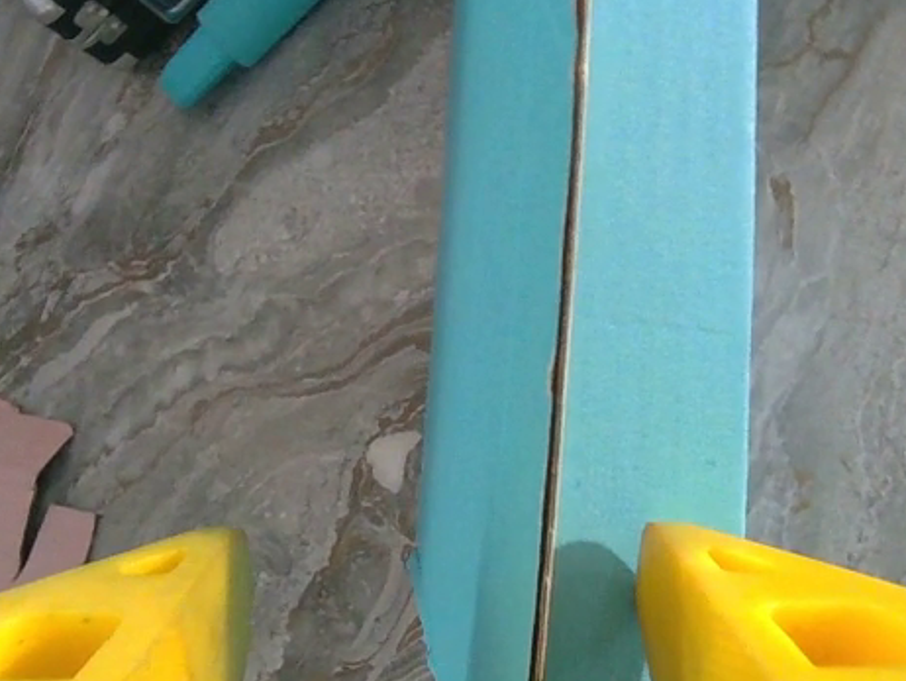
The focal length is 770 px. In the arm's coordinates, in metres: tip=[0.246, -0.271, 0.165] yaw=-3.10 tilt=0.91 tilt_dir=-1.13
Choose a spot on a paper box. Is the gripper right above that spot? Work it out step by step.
Paper box: pixel (616, 301)
Going straight down, the gripper lands at: (678, 574)
Gap right in the image ≈ 0.022 m, after correcting for the viewing angle (in raw pixels, the point is left of the landing spot)
Gap up in the image ≈ 0.033 m
Image right, in the arm's axes = (cos(yaw), sin(yaw)) = (cos(-3.10), sin(-3.10)) = (-0.999, -0.042)
Image up, in the arm's axes = (-sin(yaw), cos(yaw)) = (0.042, -0.999)
Move = gap right × image right + gap up × image up = 0.022 × (-0.999, -0.042) + 0.033 × (0.042, -0.999) = (-0.021, -0.034) m
Target = tip + move = (0.246, -0.271) + (-0.021, -0.034) = (0.225, -0.305) m
Length of the move = √((-0.021)² + (-0.034)²) = 0.040 m
Lined up (within 0.02 m)? 0.040 ≥ 0.02, so no
